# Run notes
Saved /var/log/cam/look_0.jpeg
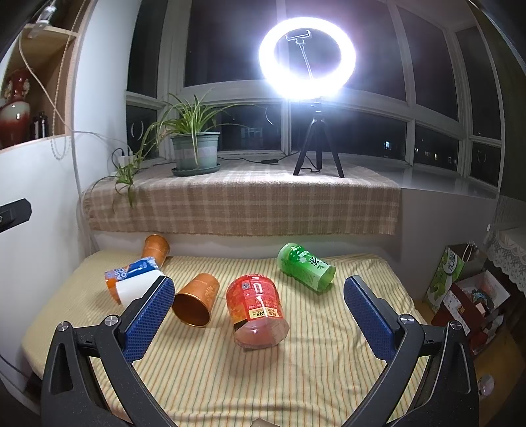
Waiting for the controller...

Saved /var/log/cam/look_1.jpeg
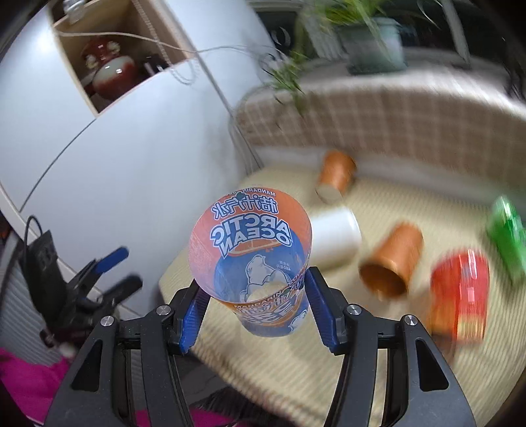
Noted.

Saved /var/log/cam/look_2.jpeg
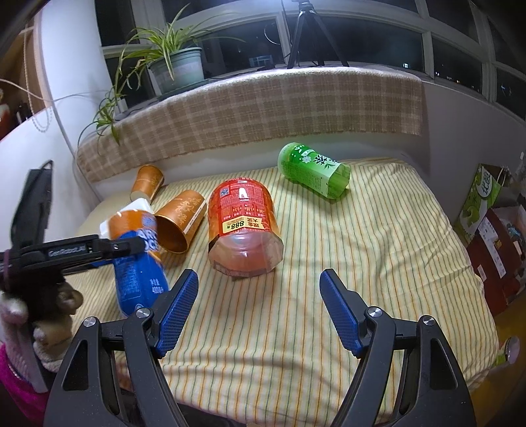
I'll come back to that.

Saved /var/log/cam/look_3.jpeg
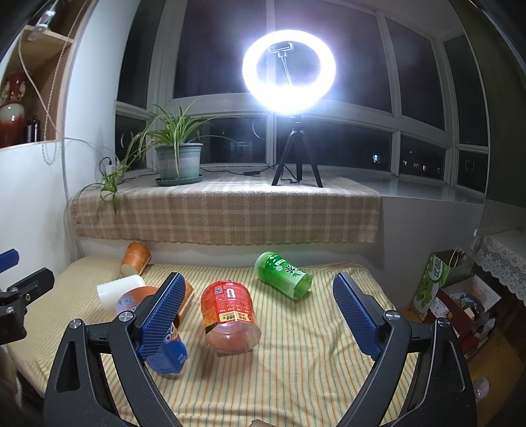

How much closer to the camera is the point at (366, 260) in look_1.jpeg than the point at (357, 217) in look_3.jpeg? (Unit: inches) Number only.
10.5
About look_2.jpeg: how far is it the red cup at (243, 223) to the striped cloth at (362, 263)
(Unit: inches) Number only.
5.8
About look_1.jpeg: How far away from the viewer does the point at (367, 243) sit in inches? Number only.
10.8
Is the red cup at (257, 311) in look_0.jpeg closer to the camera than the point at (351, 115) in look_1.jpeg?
yes
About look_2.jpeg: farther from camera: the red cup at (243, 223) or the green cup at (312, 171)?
green cup
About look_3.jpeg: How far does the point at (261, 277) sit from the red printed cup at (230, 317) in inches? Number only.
7.5
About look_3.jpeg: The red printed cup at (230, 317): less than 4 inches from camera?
no
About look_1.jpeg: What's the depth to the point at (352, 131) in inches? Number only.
12.7
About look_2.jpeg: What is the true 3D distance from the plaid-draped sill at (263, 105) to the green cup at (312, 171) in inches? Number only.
6.5
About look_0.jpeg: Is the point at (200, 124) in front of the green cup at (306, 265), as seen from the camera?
no
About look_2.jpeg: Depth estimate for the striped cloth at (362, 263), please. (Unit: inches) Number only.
8.4
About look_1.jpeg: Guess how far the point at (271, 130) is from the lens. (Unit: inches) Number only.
18.8
